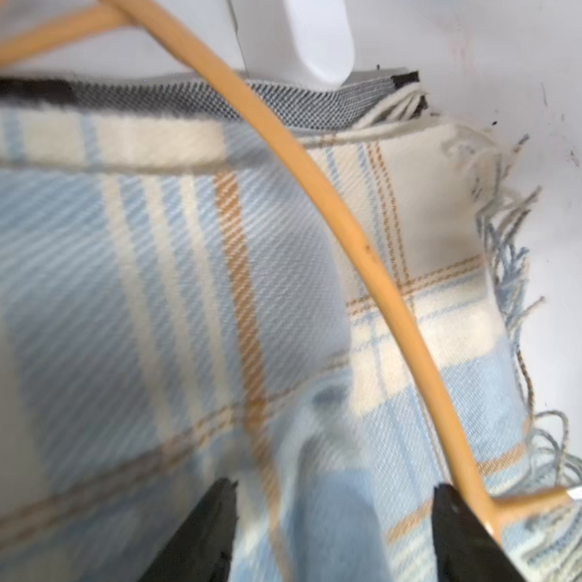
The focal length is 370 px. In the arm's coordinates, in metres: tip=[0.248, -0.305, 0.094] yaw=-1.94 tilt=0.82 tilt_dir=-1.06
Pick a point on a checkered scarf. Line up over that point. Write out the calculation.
Checkered scarf: at (226, 370)
Where the gripper would land: (283, 462)
Gap right in the picture ≈ -0.020 m
Gap up in the picture ≈ 0.030 m
Picture right, in the arm's axes = (cos(yaw), sin(yaw)) = (cos(-1.94), sin(-1.94)) = (-0.361, -0.933)
Picture up, in the arm's axes = (-sin(yaw), cos(yaw)) = (0.933, -0.361)
Move = gap right × picture right + gap up × picture up = -0.020 × (-0.361, -0.933) + 0.030 × (0.933, -0.361) = (0.035, 0.008) m
Target = tip + move = (0.248, -0.305) + (0.035, 0.008) = (0.283, -0.297) m
Distance to move = √(0.035² + 0.008²) = 0.036 m
Already lined up (within 0.02 m)? 0.036 ≥ 0.02, so no
